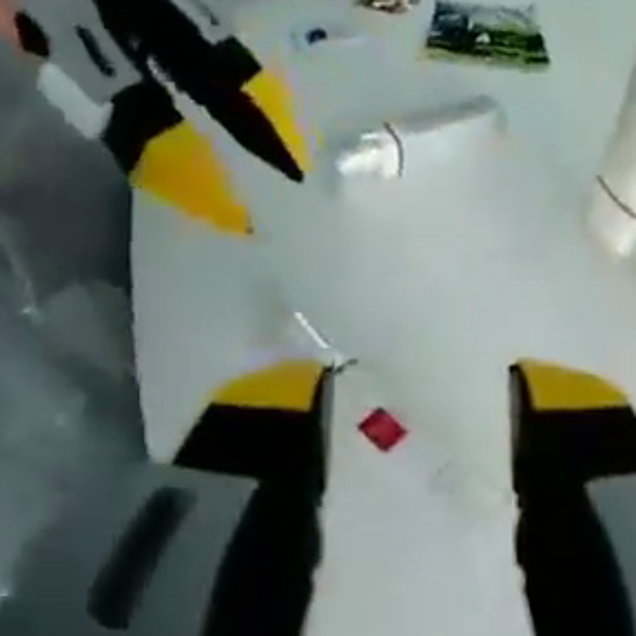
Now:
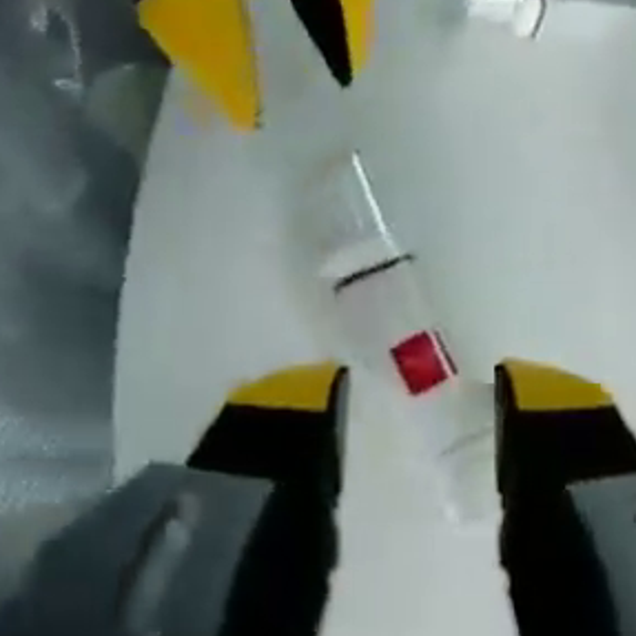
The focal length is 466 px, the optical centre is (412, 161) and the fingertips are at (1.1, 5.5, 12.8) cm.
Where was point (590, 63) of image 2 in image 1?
[457, 173]
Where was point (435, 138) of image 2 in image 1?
[348, 278]
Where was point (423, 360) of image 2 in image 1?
[384, 426]
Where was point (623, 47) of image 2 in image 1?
[480, 150]
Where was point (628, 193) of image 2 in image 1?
[515, 261]
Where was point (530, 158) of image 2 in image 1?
[426, 267]
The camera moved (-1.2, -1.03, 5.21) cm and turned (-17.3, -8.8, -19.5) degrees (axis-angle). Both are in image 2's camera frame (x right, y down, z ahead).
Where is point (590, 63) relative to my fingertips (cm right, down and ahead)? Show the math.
In image 1: (457, 173)
Lens distortion: too large to triangulate
Estimated depth ≈ 23.3 cm
Right of the camera ≈ 9.5 cm
Down from the camera ≈ -5.3 cm
Offset = (right, down, depth) − fingertips = (9.5, -5.3, 23.3) − (1.1, 5.5, 12.8) = (8.4, -10.8, 10.5) cm
Between the fingers? no
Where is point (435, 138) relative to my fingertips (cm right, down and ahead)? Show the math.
In image 1: (348, 278)
Lens distortion: too large to triangulate
Estimated depth ≈ 19.3 cm
Right of the camera = (x − centre x) × depth ÷ focal length = (435 − 412) × 19.3 ÷ 466 = 1.0 cm
Down from the camera = (y − centre y) × depth ÷ focal length = (138 − 161) × 19.3 ÷ 466 = -1.0 cm
Offset = (right, down, depth) − fingertips = (1.0, -1.0, 19.3) − (1.1, 5.5, 12.8) = (-0.1, -6.5, 6.5) cm
Between the fingers? no
